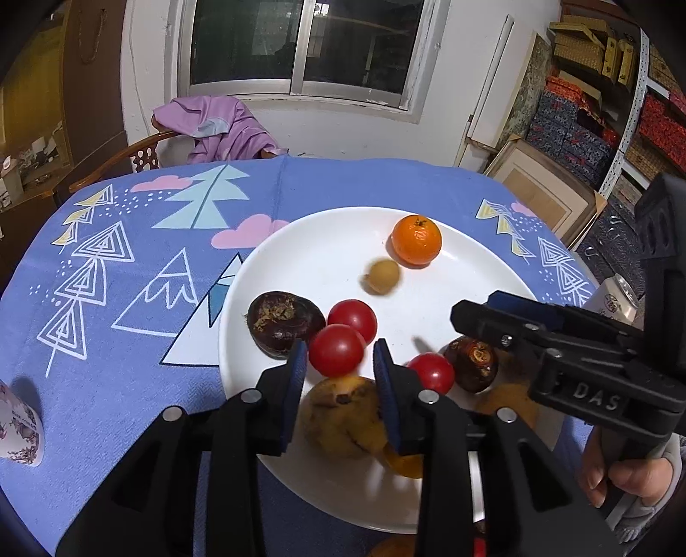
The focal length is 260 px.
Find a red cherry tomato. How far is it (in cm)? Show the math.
Location: (337, 349)
Endpoints: (320, 374), (353, 329)
Apparent size = √((353 - 320)² + (374 - 329)²) = 56 px
True size ≈ 3.0 cm
Distance from the camera = focal length × true size / apparent size = 260 × 3.0 / 56 = 13.9 cm
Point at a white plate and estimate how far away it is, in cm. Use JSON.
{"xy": [343, 218], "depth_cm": 22.9}
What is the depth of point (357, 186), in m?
0.328
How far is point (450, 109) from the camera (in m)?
1.021
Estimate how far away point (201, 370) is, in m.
0.147
